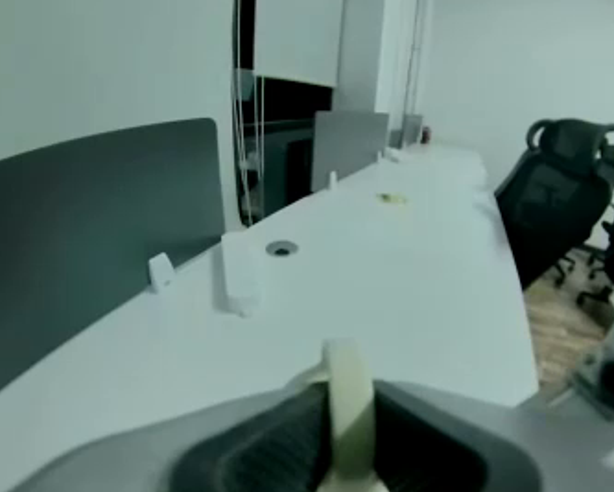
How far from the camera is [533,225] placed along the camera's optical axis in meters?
0.768

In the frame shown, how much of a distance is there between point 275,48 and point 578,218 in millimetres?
1159

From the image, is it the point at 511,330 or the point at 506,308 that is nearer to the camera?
the point at 511,330

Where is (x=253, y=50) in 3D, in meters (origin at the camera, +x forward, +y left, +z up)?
(0.792, 0.184, 0.628)

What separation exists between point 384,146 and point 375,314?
1.271m

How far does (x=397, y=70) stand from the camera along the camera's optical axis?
178.2cm

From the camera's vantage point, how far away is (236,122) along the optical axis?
780 mm

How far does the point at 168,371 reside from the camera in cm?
30.9

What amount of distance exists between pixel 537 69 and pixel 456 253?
2547 mm

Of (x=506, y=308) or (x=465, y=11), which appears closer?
(x=506, y=308)

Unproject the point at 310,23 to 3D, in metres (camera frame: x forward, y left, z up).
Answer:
(0.997, 0.005, 0.945)

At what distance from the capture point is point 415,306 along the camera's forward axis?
1.391ft

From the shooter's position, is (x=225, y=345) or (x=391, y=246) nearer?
(x=225, y=345)

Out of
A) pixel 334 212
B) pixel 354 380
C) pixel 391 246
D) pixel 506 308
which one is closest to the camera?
pixel 354 380

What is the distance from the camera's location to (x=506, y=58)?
5.934ft

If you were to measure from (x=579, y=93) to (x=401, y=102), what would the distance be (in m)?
1.688

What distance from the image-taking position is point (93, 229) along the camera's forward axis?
1.068 feet

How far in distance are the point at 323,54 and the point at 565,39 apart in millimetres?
2331

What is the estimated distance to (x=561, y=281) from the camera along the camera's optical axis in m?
1.730

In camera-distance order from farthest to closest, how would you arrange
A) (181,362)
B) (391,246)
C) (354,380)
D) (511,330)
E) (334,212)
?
(334,212) > (391,246) > (511,330) > (181,362) > (354,380)

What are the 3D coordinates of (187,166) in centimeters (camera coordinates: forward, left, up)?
(43.5, 19.8, 12.9)

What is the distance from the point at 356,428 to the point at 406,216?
0.739m

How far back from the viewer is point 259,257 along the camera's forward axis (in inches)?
21.49
